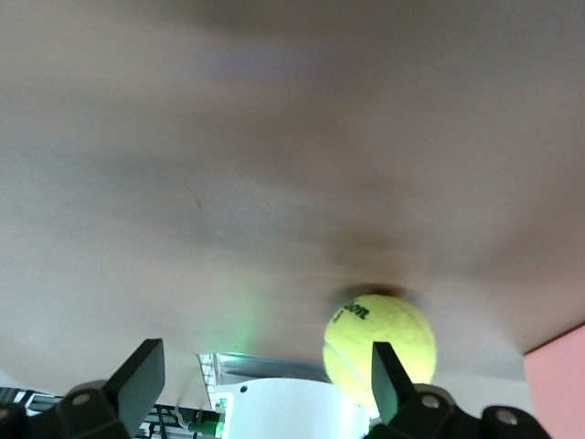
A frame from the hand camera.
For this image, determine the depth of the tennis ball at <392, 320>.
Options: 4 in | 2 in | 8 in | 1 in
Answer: 8 in
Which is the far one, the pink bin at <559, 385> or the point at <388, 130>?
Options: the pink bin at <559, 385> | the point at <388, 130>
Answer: the pink bin at <559, 385>
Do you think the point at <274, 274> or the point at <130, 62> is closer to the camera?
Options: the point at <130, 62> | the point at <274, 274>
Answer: the point at <130, 62>
